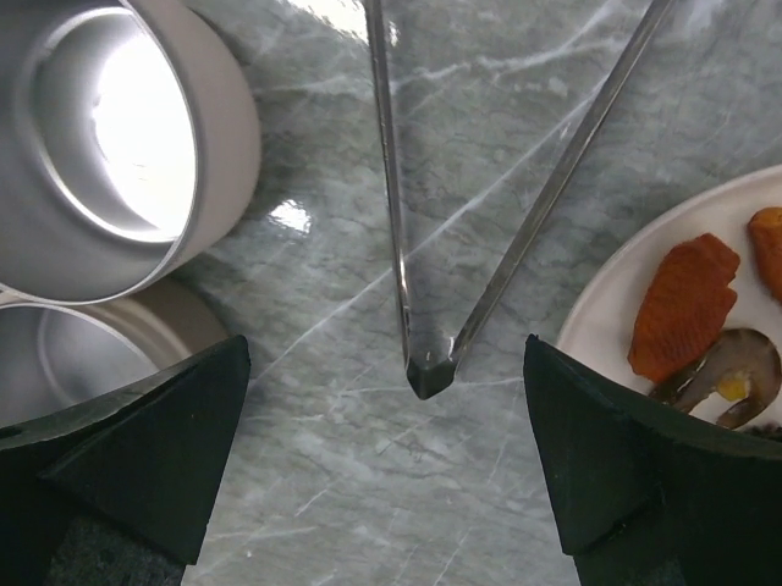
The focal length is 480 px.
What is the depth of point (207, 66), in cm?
16.1
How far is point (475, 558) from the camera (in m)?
0.28
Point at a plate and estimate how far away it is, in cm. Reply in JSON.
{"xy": [595, 335], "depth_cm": 21.7}
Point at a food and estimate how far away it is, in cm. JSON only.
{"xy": [688, 302], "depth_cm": 19.6}
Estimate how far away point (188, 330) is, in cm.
21.0
